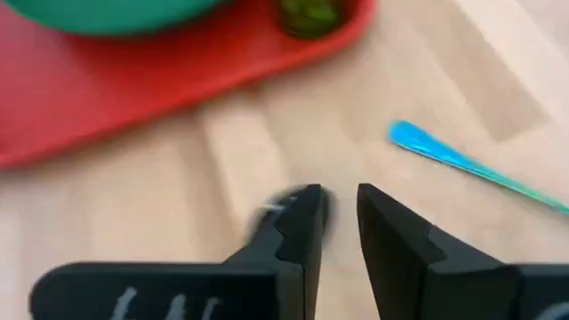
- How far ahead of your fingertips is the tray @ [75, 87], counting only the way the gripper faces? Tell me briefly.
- 6.1 inches in the pointing direction.
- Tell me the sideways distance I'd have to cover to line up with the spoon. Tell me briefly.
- 2.4 inches right or so.
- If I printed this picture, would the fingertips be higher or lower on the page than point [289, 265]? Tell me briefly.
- The fingertips are higher in the picture.
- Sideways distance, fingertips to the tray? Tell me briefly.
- 7.5 inches left.
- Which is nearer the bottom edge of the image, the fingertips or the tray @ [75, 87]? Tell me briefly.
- The fingertips are nearer the bottom of the image than the tray @ [75, 87].
